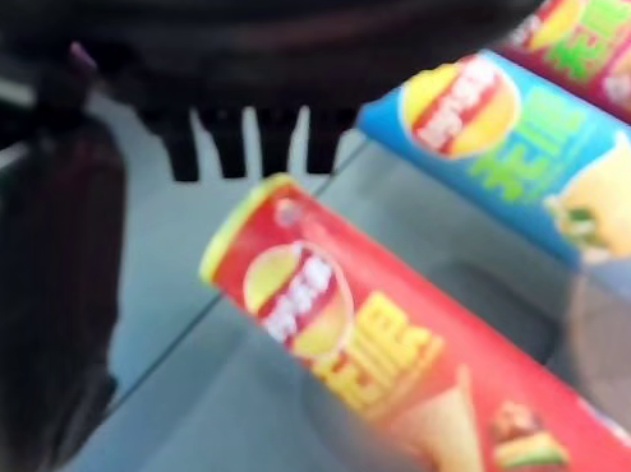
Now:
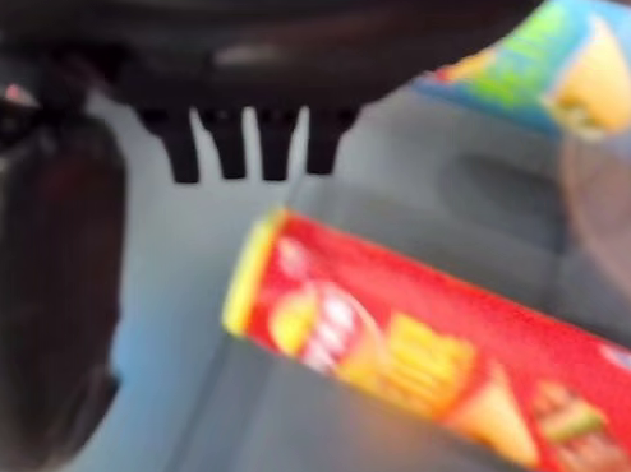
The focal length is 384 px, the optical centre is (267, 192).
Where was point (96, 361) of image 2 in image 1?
on the gripper
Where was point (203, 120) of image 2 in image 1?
on the gripper
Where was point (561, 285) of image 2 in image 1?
hidden
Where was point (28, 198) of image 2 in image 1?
on the gripper
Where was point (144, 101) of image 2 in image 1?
on the gripper
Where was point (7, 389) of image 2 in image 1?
on the gripper
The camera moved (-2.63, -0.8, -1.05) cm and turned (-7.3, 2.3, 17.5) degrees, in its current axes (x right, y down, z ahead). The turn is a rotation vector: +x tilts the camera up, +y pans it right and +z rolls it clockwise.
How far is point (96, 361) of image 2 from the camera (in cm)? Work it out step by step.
Same point in image 1: it moves with the camera, so can't triangulate
Depth by eye ≈ 8.4 cm
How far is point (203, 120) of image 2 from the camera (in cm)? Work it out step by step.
Same point in image 1: it moves with the camera, so can't triangulate
Depth by eye ≈ 9.5 cm
